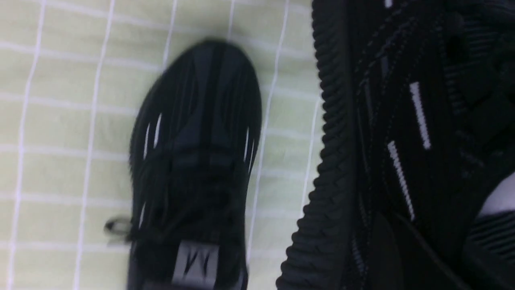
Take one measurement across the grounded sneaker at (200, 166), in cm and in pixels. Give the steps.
Physical span: about 9.7 cm
Opposite edges: (129, 160), (250, 171)
Apparent span = sqrt((250 - 129)^2 + (171 - 160)^2) = 121 px
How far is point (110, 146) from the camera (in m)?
0.302
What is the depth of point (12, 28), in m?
0.278
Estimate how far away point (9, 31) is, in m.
0.277
